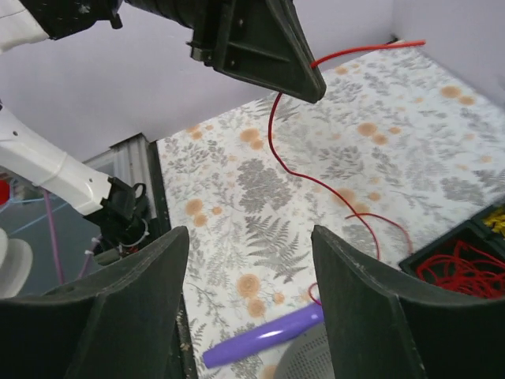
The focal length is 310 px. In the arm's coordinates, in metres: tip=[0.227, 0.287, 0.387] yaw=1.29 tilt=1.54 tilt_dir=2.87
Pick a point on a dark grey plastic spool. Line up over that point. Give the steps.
Dark grey plastic spool: at (305, 359)
Going straight down, the gripper lands at: (310, 356)
Offset right in the picture ≈ -0.006 m
Offset up in the picture ≈ -0.003 m
Picture right, in the arm's axes = (cos(yaw), sin(yaw)) = (cos(1.29), sin(1.29)) = (0.277, 0.961)
Picture up, in the arm's axes = (-sin(yaw), cos(yaw)) = (-0.961, 0.277)
Move = offset right * picture right + offset up * picture up = -0.006 * (0.277, 0.961) + (-0.003) * (-0.961, 0.277) = (0.001, -0.007) m
Target = tip + move = (0.227, 0.287) + (0.001, -0.007) = (0.228, 0.280) m
Length of the move = sqrt(0.001^2 + (-0.007)^2) = 0.007 m
Lined up before the move (within 0.02 m)? 0.007 < 0.02, so yes
